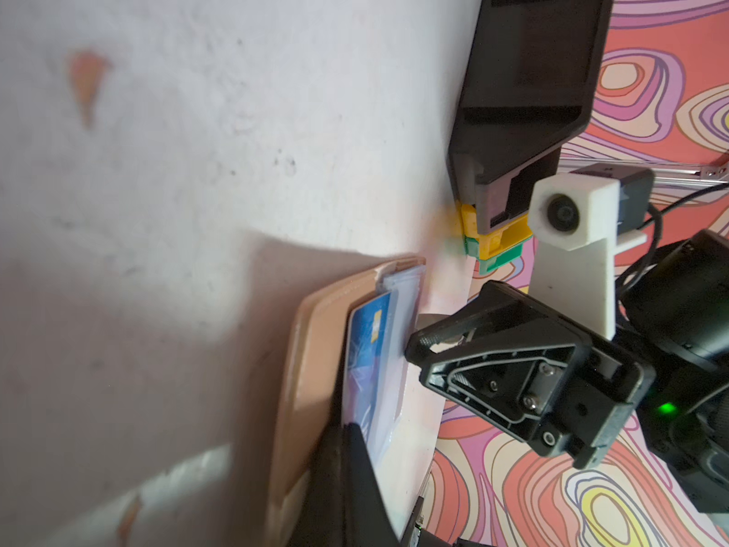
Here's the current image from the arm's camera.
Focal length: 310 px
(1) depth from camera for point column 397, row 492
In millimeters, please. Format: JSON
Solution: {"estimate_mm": 332}
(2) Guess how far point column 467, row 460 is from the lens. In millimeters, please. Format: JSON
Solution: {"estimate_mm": 768}
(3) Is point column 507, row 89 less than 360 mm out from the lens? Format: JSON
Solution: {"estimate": true}
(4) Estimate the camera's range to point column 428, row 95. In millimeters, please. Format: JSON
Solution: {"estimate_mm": 154}
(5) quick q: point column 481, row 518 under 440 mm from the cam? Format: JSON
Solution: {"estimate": false}
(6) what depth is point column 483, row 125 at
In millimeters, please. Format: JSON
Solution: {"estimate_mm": 212}
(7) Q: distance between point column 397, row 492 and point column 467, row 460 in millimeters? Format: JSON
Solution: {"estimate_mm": 526}
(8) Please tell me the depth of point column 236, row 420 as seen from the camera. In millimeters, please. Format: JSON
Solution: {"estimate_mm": 69}
